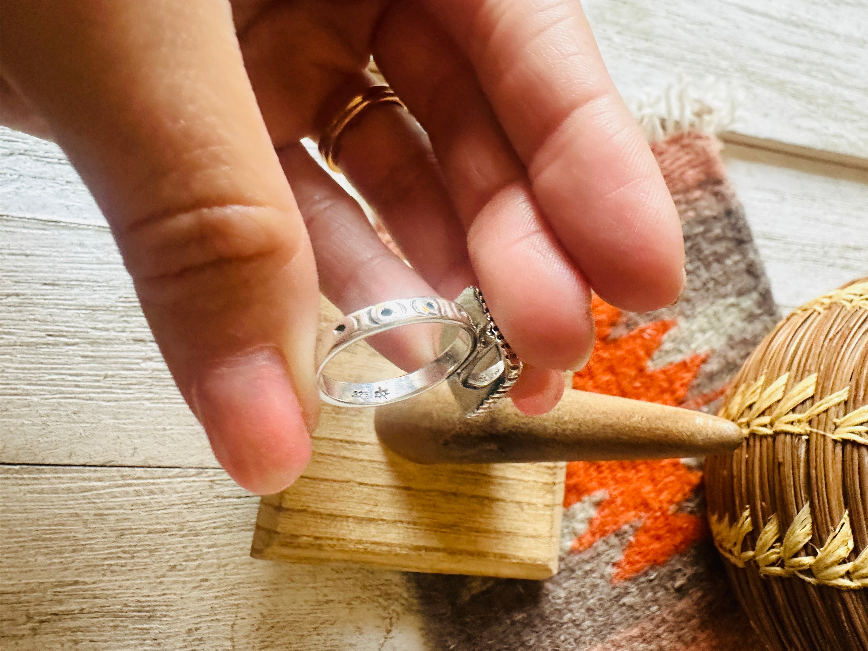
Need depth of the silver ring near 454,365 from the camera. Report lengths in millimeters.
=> about 129 millimeters
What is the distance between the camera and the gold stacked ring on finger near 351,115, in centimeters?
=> about 14.8 centimeters
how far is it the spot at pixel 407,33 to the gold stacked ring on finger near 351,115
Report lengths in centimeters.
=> about 1.7 centimeters
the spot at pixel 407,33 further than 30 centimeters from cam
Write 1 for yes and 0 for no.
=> 0
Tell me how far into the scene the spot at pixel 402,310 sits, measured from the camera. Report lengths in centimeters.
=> about 10.8 centimeters
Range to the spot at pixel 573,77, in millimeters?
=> about 122 millimeters
